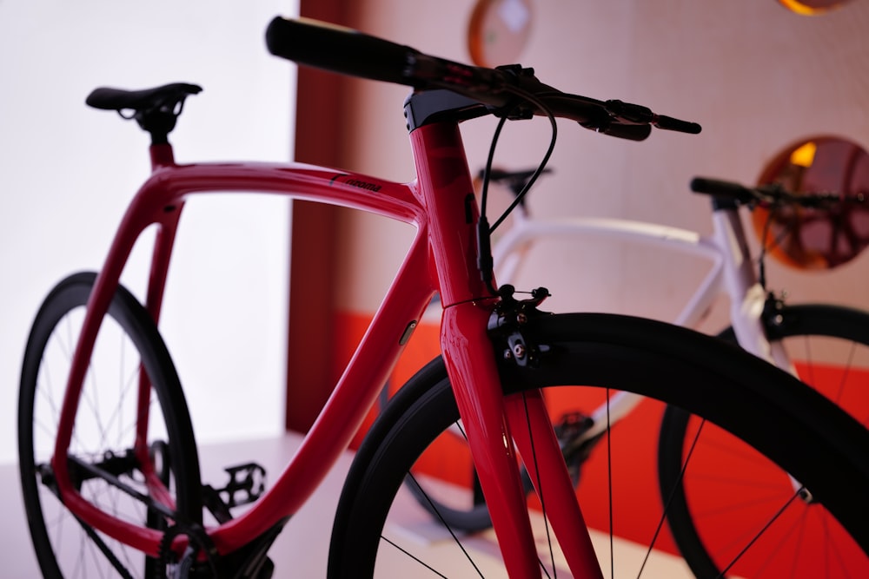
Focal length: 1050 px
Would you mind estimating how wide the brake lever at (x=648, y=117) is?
0.7 inches
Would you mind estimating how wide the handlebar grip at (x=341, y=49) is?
1.5 inches
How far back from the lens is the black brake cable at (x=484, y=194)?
42.7 inches
